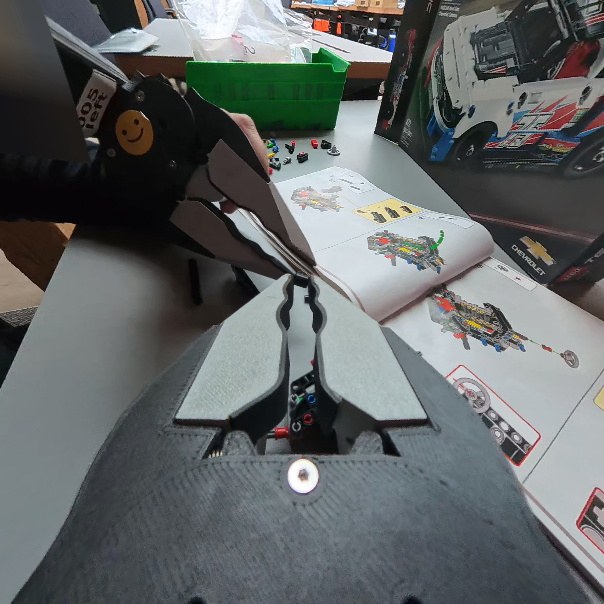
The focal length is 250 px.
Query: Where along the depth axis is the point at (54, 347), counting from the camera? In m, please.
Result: 0.199 m.
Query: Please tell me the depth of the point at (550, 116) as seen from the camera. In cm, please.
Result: 24.5 cm.
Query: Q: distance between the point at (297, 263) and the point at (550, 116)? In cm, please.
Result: 29.2 cm.
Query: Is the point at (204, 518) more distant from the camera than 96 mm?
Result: No.
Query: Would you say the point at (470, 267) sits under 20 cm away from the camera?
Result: No.
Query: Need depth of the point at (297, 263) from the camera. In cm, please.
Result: 18.7 cm.
